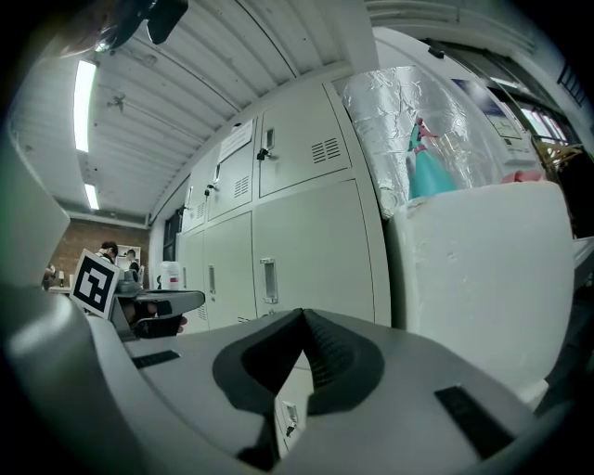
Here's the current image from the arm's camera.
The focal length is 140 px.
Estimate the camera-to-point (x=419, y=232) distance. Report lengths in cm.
around 16.8 centimeters
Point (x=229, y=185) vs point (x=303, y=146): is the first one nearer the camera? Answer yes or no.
no
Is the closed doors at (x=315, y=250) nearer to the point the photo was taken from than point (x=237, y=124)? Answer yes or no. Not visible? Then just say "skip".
yes
